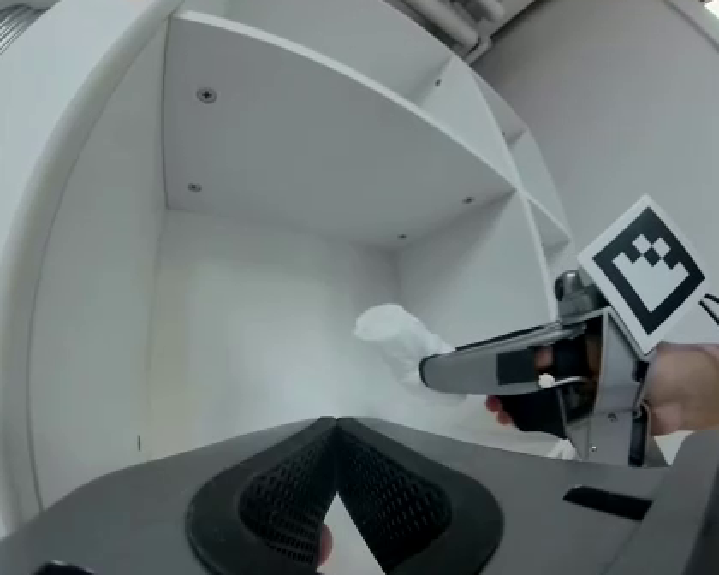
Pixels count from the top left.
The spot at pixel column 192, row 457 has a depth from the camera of 6.1 cm.
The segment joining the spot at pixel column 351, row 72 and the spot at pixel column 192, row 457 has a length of 23.8 cm.
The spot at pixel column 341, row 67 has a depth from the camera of 15.4 cm.
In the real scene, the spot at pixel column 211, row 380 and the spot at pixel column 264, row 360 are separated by 6.9 cm, point to point.
